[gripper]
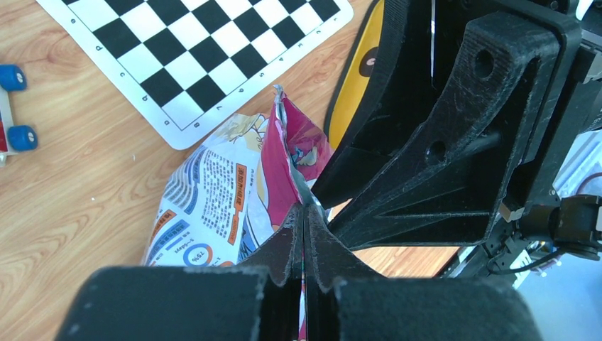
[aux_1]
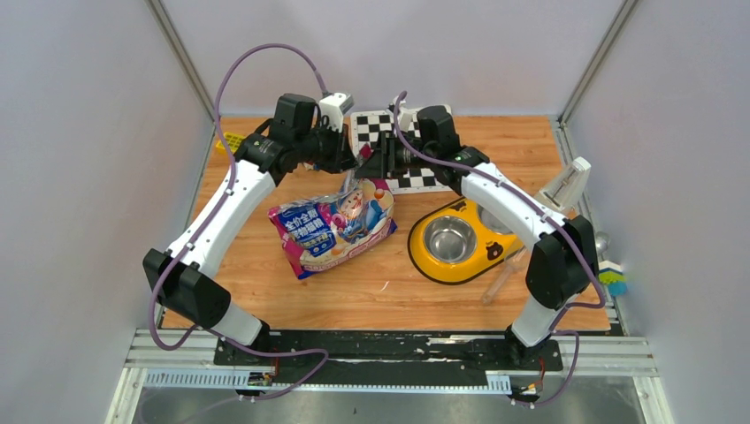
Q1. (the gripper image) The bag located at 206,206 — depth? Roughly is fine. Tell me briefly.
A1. About 264 millimeters.

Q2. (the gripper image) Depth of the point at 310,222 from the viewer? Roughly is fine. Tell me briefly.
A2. Around 116 millimeters.

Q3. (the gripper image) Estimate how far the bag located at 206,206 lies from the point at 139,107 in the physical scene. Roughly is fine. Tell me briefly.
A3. Approximately 189 millimeters.

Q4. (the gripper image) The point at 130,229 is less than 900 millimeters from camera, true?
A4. Yep

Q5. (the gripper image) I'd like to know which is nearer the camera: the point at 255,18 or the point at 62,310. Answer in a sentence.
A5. Pretty sure it's the point at 62,310.

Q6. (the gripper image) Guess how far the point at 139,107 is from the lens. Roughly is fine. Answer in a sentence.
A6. Its depth is about 368 millimeters.

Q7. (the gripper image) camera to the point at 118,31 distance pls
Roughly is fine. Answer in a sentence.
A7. The point at 118,31 sits about 363 millimeters away.

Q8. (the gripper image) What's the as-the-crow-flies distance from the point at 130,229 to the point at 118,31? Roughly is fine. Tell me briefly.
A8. Straight line: 236 millimeters.

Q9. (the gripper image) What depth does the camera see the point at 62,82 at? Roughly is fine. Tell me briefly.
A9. Depth: 345 millimeters.

